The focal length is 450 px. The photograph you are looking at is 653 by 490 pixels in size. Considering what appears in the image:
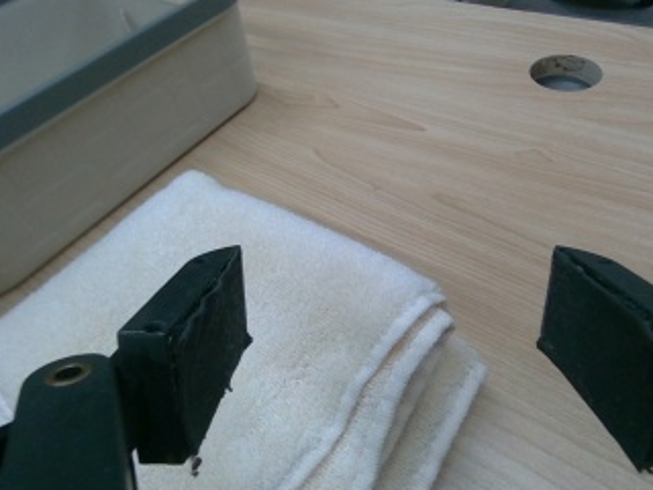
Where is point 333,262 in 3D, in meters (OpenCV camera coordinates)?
(0.003, 0.006, 0.166)

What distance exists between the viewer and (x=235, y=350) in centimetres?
9.3

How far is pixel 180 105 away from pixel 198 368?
0.853ft

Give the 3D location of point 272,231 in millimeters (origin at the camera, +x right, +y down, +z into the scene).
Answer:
(-21, -5, 180)

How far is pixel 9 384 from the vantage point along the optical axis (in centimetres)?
16.6

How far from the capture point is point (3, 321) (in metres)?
0.184

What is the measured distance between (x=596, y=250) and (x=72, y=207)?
0.952 feet

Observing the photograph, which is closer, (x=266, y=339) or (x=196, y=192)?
(x=266, y=339)

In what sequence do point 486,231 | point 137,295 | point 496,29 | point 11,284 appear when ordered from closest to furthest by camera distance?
point 137,295, point 486,231, point 11,284, point 496,29

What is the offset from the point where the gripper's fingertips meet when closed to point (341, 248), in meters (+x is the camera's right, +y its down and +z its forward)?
(-0.010, -0.005, 0.058)

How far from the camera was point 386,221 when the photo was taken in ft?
0.817

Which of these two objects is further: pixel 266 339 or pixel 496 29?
pixel 496 29

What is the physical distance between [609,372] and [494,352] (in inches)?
4.73

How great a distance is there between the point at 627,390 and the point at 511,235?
0.167m

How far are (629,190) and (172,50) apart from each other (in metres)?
0.277

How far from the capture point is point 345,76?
356 millimetres

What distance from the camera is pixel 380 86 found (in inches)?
13.29

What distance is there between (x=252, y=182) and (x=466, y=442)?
19.8 centimetres

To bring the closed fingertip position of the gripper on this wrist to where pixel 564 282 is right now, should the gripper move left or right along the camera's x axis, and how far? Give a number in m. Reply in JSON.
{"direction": "right", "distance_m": 0.032}

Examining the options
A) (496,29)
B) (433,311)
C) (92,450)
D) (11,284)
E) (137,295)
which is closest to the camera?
(92,450)

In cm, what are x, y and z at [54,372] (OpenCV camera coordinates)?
(-3.9, 1.8, 6.5)

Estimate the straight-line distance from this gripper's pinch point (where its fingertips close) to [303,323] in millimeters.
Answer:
60

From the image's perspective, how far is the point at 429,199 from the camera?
0.254 meters

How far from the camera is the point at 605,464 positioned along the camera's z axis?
15.5 cm

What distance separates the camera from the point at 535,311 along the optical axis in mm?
198

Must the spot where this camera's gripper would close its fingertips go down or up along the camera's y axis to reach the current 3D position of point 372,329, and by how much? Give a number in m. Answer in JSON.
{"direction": "down", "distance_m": 0.022}

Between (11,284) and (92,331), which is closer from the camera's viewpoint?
(92,331)
